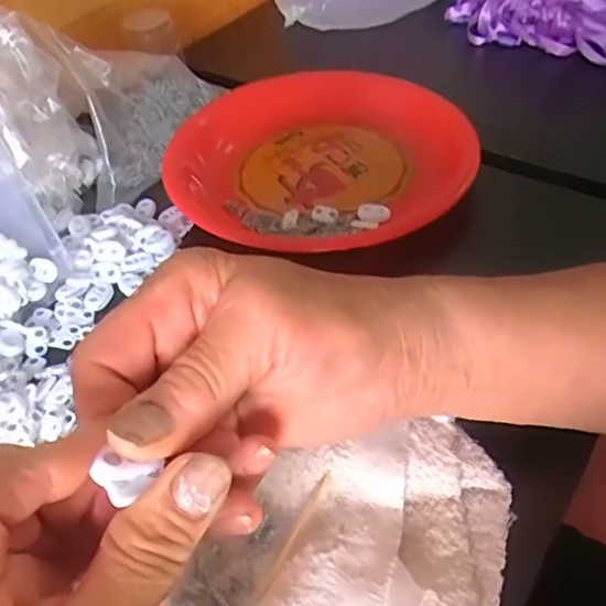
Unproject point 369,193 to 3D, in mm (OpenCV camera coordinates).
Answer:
(50, -82, 477)

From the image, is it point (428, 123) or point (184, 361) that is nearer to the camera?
point (184, 361)

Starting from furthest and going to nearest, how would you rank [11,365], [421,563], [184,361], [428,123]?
[428,123] → [11,365] → [421,563] → [184,361]

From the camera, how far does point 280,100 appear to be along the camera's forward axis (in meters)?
0.580

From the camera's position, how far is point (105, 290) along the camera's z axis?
0.414 metres

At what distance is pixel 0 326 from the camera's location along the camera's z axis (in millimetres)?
386

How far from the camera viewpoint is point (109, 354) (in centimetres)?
20.2

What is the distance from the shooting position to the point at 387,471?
0.285 metres

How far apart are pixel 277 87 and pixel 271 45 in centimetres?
14.6

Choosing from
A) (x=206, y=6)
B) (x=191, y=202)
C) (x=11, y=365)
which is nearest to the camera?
(x=11, y=365)

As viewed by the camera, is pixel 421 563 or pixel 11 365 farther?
pixel 11 365

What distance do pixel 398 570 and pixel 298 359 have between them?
0.111 m

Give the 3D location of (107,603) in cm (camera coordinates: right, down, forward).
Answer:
(-4.8, 7.4, 15.6)

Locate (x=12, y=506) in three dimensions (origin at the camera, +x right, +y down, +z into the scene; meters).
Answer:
(-0.072, 0.050, 0.156)

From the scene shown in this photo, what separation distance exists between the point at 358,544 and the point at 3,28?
362 millimetres

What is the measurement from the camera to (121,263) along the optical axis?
42.6 cm

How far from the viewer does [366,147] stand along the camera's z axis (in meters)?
0.505

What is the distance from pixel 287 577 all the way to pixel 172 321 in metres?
0.123

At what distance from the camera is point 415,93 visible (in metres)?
0.519

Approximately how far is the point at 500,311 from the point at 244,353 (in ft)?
0.369

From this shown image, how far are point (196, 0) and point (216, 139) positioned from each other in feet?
0.930

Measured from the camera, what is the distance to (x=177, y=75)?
54.0 centimetres

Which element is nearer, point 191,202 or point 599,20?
point 191,202
